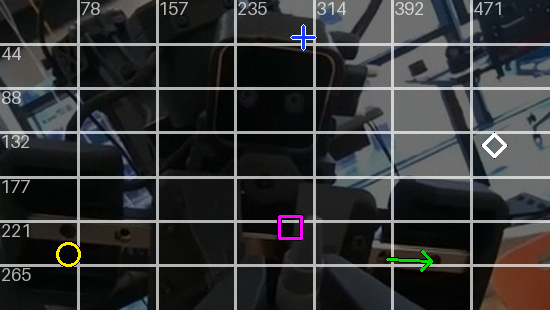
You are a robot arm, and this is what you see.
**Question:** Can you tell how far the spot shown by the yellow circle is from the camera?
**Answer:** 17.7 cm

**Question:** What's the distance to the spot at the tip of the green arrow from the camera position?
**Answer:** 17.8 cm

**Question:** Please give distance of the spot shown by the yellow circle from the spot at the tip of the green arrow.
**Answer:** 14.4 cm

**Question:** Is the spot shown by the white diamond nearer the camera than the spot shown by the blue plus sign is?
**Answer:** No

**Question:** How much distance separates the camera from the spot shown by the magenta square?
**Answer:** 17.5 cm

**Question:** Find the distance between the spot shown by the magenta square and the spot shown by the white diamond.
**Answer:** 344.1 cm

